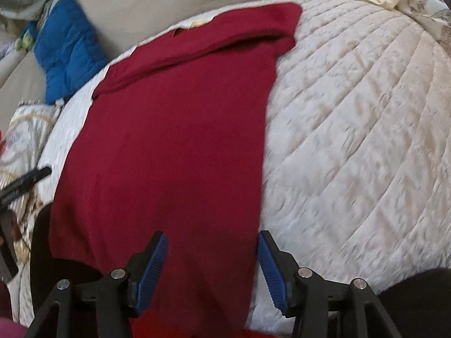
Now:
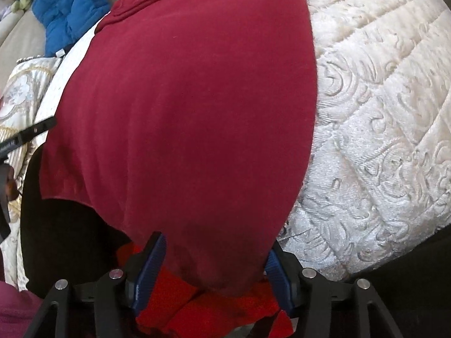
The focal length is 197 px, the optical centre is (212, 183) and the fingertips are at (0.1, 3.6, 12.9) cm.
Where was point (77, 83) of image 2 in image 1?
[78, 149]
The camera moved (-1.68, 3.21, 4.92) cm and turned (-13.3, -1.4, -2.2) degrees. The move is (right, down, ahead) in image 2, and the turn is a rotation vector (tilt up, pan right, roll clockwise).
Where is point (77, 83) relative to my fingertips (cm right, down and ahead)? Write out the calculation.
Match in image 1: (78, 149)
Lens distortion: too large to triangulate
Depth by eye ≈ 19.0 cm
Right of the camera ≈ -18.0 cm
Down from the camera ≈ -13.4 cm
From the fingertips = (right, down, depth) − fingertips = (-18.0, -13.4, 19.0) − (0.1, 3.6, 12.9) = (-18.1, -17.0, 6.1) cm
Between the fingers? no
